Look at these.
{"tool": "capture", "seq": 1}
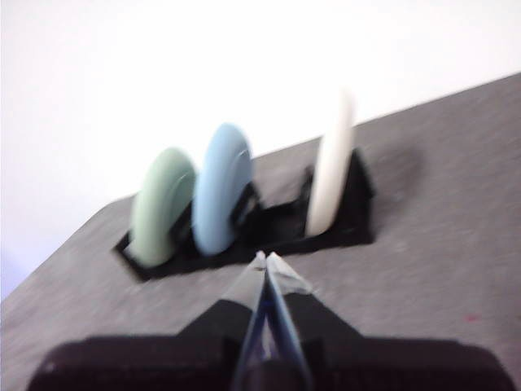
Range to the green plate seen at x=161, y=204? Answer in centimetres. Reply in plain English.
Approximately 52.1 cm.
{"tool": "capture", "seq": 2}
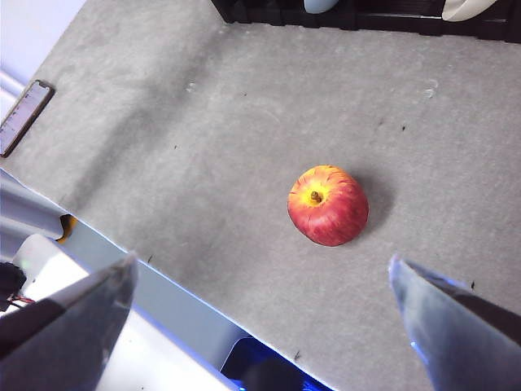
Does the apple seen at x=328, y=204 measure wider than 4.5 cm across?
Yes.
